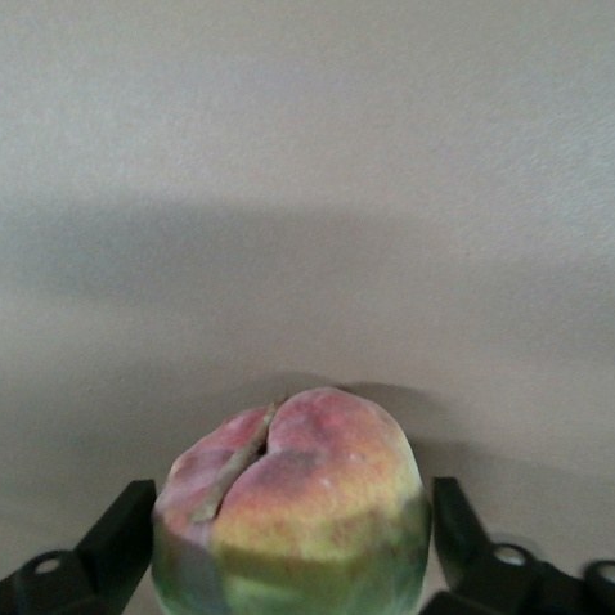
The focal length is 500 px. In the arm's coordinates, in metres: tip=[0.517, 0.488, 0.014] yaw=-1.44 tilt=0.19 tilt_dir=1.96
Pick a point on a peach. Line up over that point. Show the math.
Peach: pixel (295, 508)
Spot straight below the gripper: (295, 492)
Offset right in the picture ≈ 0.010 m
Offset up in the picture ≈ 0.020 m (as if seen from straight overhead; perspective puts the point's pixel below the landing spot)
Picture right, in the arm's axes = (cos(yaw), sin(yaw)) = (cos(-1.44), sin(-1.44)) = (0.130, -0.991)
Picture up, in the arm's axes = (-sin(yaw), cos(yaw)) = (0.991, 0.130)
Move = offset right × picture right + offset up × picture up = 0.010 × (0.130, -0.991) + 0.020 × (0.991, 0.130) = (0.021, -0.007) m
Target = tip + move = (0.517, 0.488) + (0.021, -0.007) = (0.538, 0.481) m
Length of the move = √(0.021² + (-0.007)²) = 0.022 m
Lined up to begin with (within 0.02 m)? 0.022 ≥ 0.02, so no
